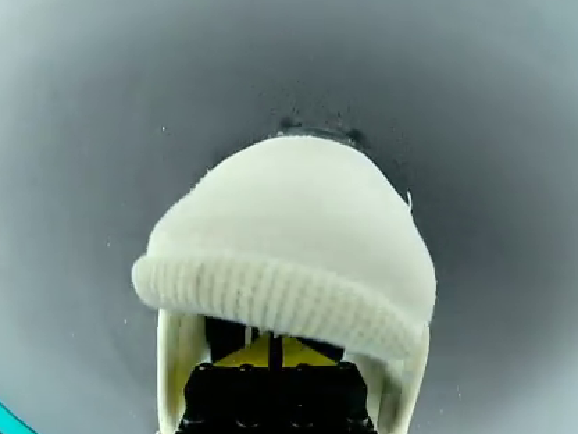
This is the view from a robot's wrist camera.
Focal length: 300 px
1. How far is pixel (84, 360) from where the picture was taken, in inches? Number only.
6.6
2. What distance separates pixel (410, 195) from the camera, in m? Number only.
0.143
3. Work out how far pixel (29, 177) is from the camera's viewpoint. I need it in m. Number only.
0.158
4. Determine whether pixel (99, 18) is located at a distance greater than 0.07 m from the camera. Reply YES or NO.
YES
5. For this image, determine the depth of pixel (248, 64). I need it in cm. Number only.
14.3
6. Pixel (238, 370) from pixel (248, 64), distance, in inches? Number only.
5.7
